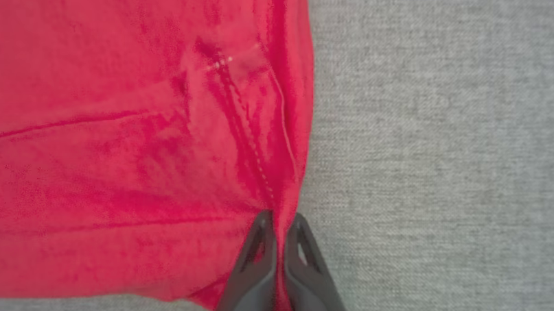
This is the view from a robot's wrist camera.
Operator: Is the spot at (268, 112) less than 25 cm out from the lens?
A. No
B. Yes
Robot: B
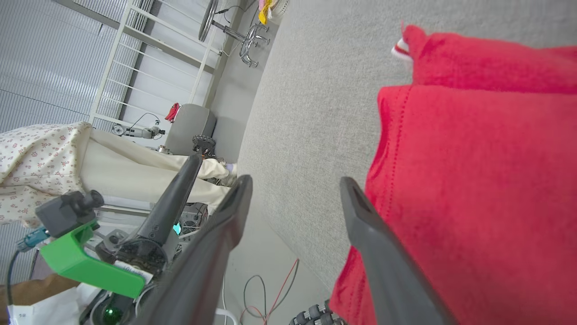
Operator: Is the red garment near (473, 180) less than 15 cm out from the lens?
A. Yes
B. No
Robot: A
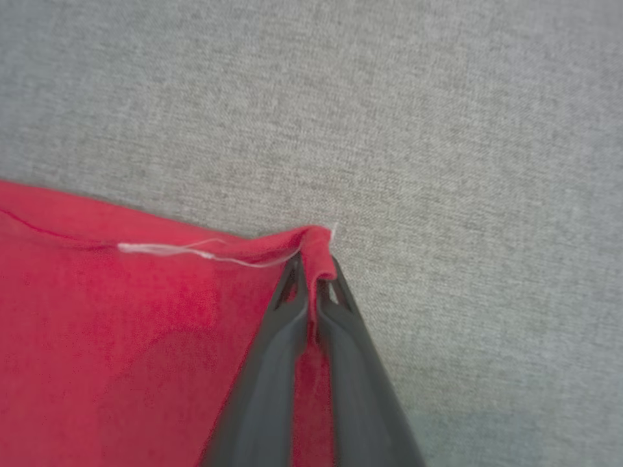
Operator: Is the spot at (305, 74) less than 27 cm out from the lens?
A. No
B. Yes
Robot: B
